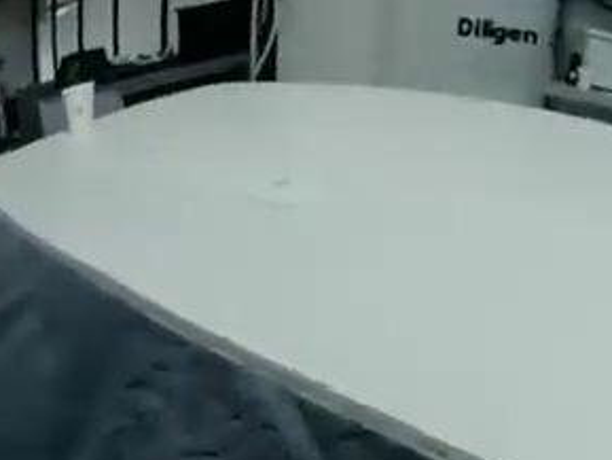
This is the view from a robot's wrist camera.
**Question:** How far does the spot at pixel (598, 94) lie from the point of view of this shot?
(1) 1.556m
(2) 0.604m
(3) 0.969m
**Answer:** (1)

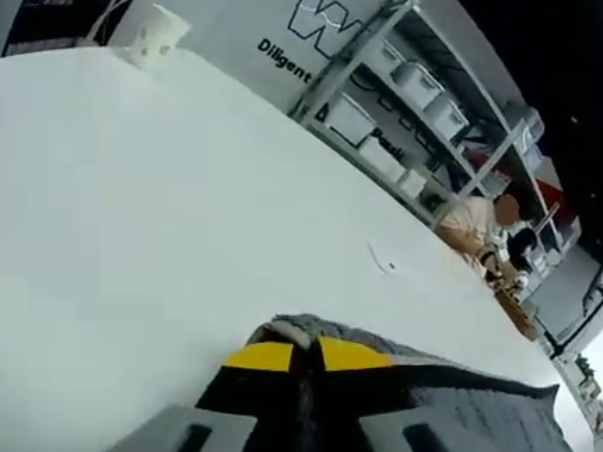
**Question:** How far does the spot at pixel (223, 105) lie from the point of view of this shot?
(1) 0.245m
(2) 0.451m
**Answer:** (2)

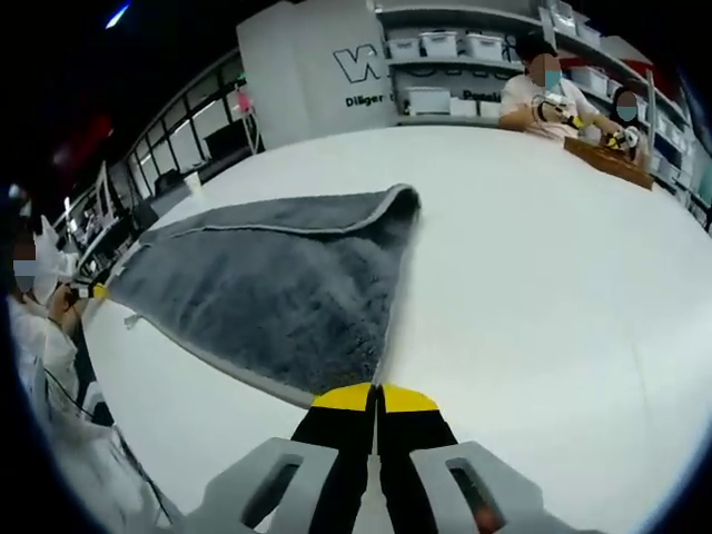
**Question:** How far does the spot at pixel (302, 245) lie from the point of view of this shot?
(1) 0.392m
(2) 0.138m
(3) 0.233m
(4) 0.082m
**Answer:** (3)

